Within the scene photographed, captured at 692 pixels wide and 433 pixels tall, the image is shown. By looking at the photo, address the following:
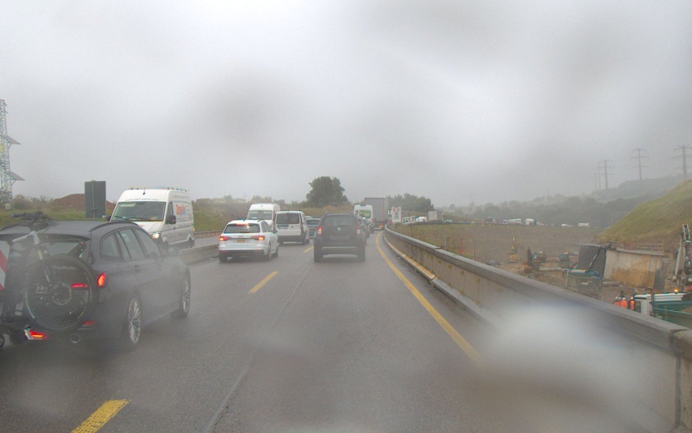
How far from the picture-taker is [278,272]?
20.7m

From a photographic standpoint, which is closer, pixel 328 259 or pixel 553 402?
pixel 553 402

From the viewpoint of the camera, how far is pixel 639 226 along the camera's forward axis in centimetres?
561

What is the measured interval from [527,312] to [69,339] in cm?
501

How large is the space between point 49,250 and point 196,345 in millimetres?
2550

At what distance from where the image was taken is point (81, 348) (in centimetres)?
698

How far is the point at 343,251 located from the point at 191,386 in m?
18.1

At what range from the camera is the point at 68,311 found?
6.85 metres

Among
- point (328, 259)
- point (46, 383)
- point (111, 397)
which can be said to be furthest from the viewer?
point (328, 259)

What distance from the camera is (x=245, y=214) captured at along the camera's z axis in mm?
25134

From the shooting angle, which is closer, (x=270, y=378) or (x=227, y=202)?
(x=270, y=378)

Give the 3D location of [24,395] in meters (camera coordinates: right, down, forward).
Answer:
(-2.91, 1.55, 6.68)

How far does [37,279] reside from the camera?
6.74 meters

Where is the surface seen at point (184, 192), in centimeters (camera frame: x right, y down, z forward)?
(-613, -87, 2817)

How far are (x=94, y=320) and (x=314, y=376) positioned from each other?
2194mm

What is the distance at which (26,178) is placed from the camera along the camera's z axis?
6707mm

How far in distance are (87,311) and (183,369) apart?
1.10 meters

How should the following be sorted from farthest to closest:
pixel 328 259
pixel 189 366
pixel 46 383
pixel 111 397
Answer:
1. pixel 328 259
2. pixel 189 366
3. pixel 111 397
4. pixel 46 383

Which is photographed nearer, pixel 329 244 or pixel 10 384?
pixel 10 384

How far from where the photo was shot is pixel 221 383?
6.91 m

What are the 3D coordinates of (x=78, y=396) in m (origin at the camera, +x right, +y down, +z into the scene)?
(-2.43, 1.56, 6.73)

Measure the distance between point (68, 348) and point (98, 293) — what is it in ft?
1.84

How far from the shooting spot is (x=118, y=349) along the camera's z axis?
731 cm
